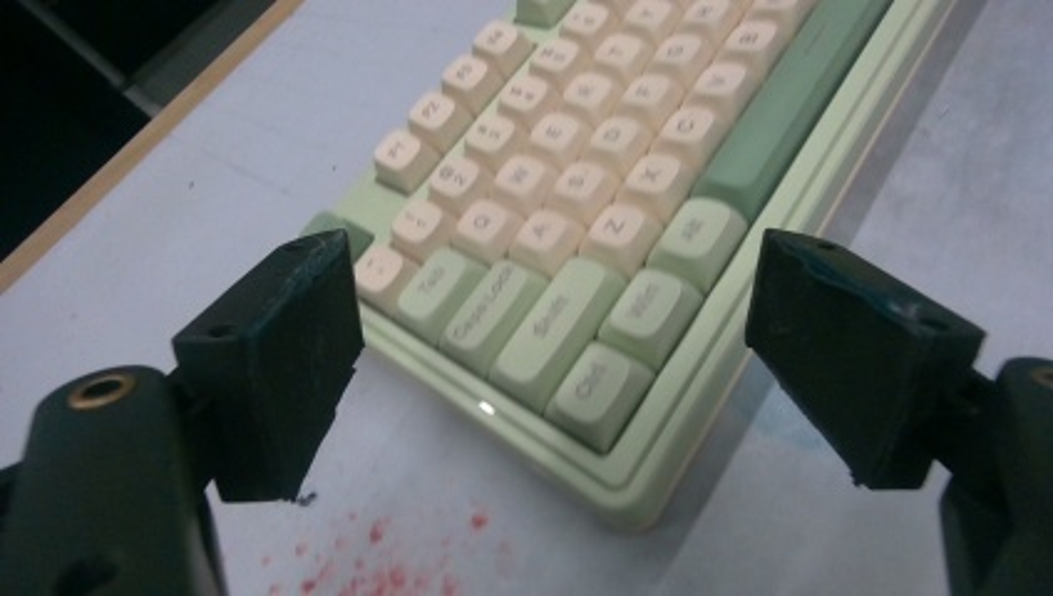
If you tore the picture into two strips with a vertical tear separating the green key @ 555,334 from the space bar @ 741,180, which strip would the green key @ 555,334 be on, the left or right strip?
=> left
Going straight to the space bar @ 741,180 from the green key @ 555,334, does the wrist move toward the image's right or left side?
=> right
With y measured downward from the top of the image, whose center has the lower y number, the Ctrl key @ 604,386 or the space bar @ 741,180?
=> the space bar
